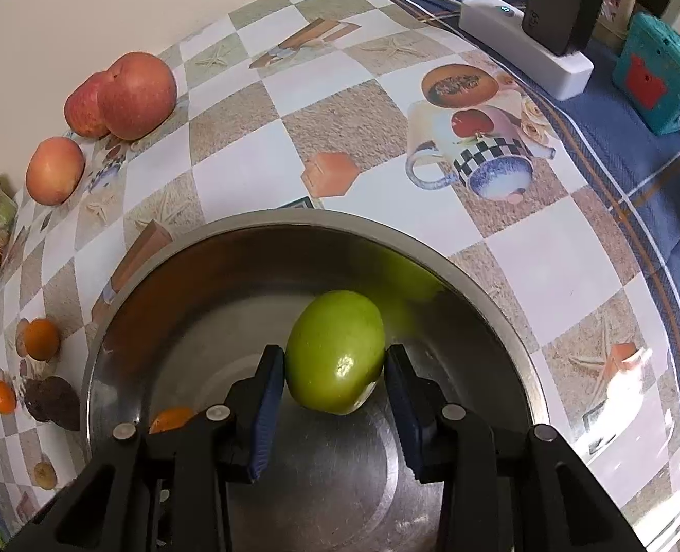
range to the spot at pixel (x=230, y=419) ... 74 mm
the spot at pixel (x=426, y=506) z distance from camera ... 112 mm
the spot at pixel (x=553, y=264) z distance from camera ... 132 mm
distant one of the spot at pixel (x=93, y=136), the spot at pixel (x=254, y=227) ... the spot at pixel (x=93, y=136)
